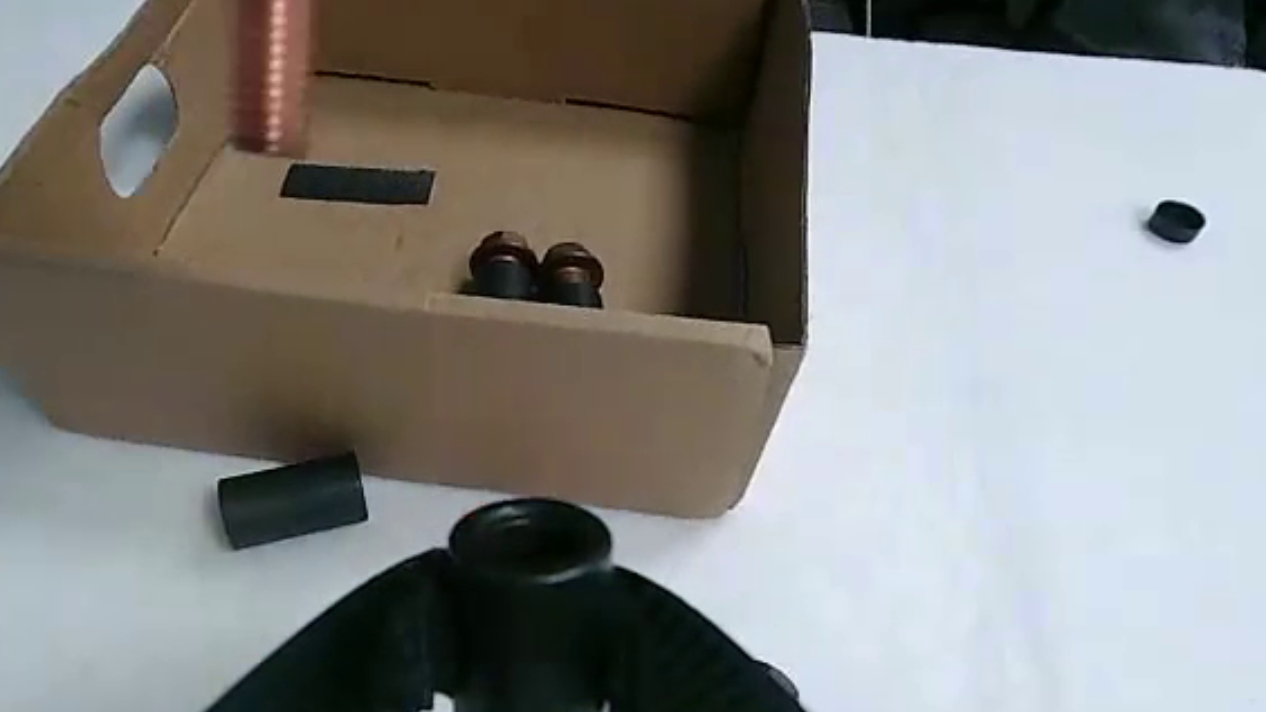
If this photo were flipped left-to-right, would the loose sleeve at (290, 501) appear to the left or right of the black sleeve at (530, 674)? right
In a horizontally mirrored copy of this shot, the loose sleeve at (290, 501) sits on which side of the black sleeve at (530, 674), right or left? right
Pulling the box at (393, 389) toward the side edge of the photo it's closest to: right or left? left
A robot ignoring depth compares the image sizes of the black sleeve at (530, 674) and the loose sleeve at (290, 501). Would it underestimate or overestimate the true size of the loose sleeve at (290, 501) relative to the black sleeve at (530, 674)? underestimate
